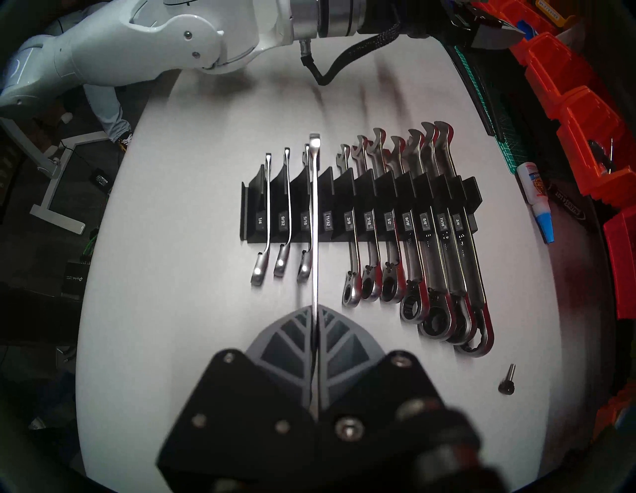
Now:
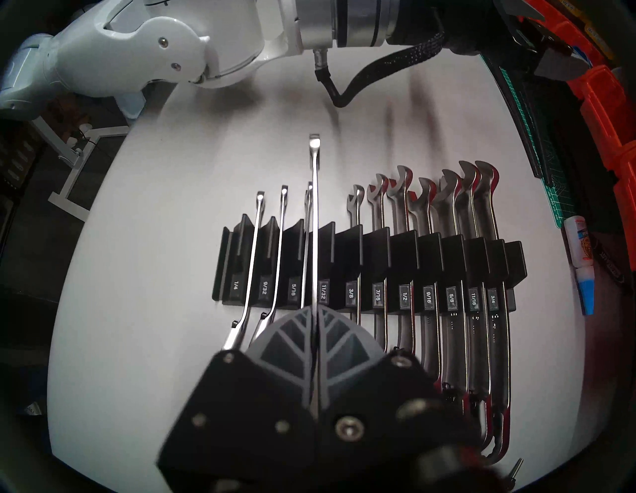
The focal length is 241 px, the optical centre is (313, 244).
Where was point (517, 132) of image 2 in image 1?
[471, 100]
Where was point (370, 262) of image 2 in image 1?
[361, 196]
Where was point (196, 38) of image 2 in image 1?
[215, 31]
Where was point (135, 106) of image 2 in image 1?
[111, 111]
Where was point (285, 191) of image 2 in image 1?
[288, 151]
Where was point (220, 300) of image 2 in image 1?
[245, 240]
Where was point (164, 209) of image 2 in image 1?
[185, 175]
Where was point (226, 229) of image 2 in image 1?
[243, 183]
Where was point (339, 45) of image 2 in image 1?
[321, 36]
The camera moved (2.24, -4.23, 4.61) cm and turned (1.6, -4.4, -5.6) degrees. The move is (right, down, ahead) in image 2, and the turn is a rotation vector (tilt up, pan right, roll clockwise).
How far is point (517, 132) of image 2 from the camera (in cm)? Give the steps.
In image 1: (471, 100)
Lens distortion: too large to triangulate
Estimated depth: about 26.5 cm
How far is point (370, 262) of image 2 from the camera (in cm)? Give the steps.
In image 1: (361, 196)
Lens distortion: small
With the camera's turn undone = (361, 196) rotated by (-1.6, 4.4, 5.6) degrees = (384, 208)
Parallax in y = 208 - 262 = -54 px
Pixels from centre = 208 - 244 = -36 px
Depth = (focal length * move down - pixels from centre * move ahead) / parallax = (241 * (-4.23) - (-36) * 4.61) / (-54) = (-1019.43 - (-165.96)) / (-54) = -853.47 / (-54) = 15.8 cm
